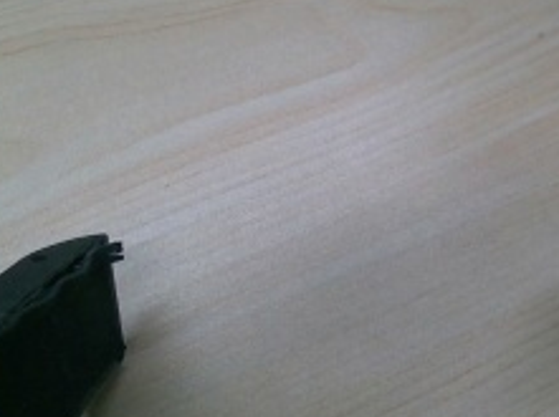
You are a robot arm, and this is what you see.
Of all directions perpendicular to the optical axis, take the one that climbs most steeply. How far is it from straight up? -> 63 deg.
